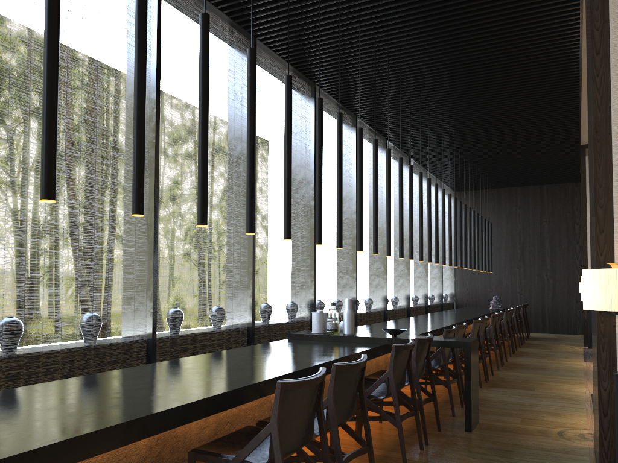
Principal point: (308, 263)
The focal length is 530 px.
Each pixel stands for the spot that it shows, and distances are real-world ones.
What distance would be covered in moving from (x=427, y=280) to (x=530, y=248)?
3.74 metres

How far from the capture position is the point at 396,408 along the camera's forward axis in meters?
3.67

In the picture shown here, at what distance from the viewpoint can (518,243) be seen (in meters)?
14.4

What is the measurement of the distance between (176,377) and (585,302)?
2253 mm

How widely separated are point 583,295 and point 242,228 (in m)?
3.65

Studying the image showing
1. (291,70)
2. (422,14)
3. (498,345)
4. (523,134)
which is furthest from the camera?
(523,134)

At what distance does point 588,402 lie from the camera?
569cm

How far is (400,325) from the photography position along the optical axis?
717 centimetres

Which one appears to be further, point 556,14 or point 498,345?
point 498,345

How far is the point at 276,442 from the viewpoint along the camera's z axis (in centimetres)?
227

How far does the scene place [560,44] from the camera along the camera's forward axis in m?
5.96

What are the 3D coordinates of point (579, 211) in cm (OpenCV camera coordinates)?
(698, -134, 1377)

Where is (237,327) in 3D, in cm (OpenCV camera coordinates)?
(-74, 67, 556)

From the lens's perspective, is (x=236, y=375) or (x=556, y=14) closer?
(x=236, y=375)

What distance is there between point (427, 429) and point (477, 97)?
5094 mm

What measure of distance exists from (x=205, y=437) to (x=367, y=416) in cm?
94

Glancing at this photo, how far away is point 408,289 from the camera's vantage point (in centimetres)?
1108

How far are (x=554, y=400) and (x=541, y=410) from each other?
595mm

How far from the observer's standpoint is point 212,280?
26.4 metres

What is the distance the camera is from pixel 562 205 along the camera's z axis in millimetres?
13962

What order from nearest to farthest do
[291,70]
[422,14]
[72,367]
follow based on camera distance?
1. [72,367]
2. [422,14]
3. [291,70]

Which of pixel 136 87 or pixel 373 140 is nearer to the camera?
pixel 136 87

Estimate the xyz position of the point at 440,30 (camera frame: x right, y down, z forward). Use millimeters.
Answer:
(1392, -2459, 5641)
